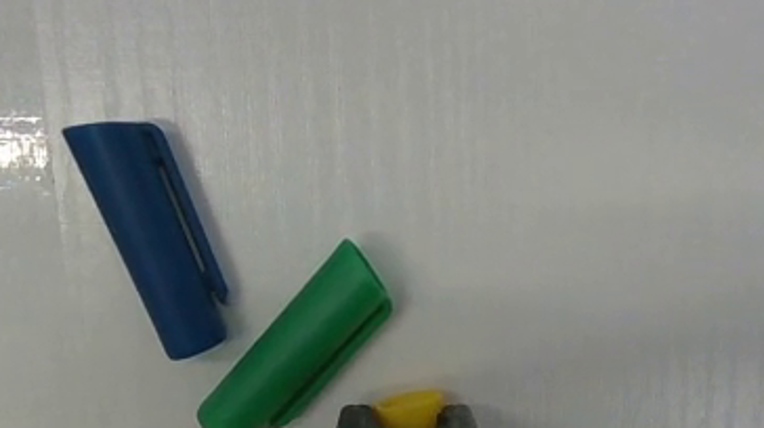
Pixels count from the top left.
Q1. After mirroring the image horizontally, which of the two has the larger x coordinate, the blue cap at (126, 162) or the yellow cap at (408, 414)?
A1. the blue cap

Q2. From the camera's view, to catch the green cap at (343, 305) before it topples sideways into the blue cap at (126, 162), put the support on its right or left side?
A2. left

